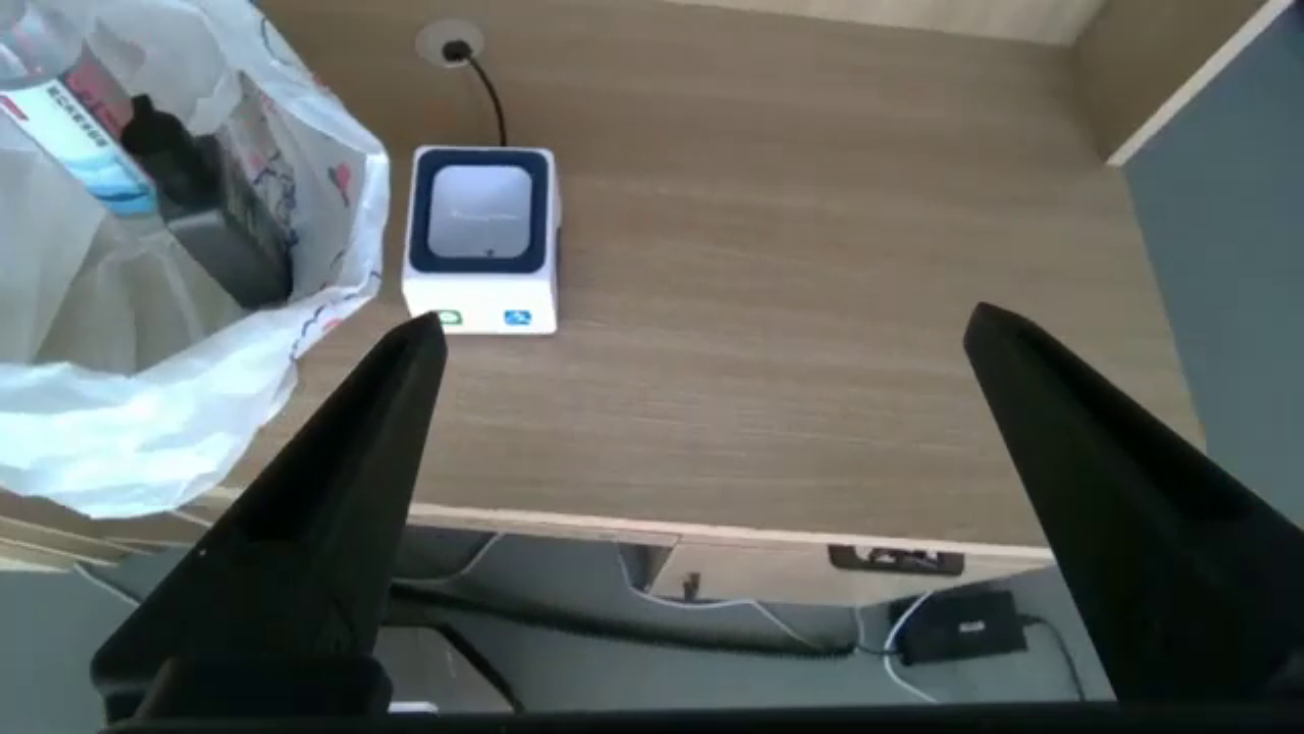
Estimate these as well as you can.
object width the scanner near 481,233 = 3.8 inches
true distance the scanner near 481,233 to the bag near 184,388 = 7.5 inches
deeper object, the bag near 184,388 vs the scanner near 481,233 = the scanner
